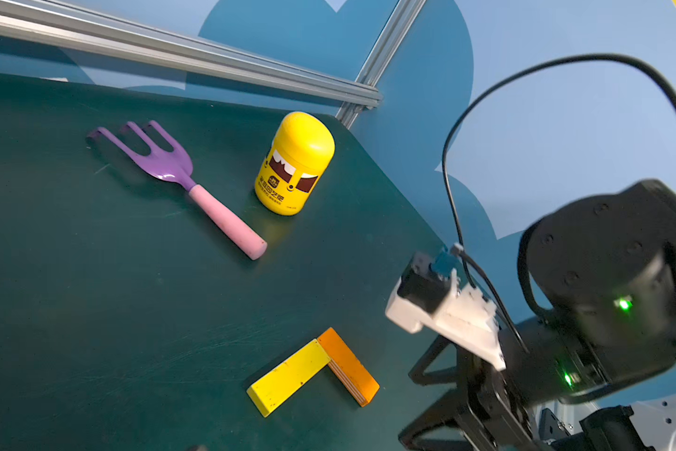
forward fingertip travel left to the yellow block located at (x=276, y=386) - 144 mm
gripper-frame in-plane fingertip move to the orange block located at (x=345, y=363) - left 23 mm and down 155 mm
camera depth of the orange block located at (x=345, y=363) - 339 mm
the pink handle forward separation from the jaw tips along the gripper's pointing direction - 260 mm
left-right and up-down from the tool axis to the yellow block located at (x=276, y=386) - left 81 mm and down 132 mm
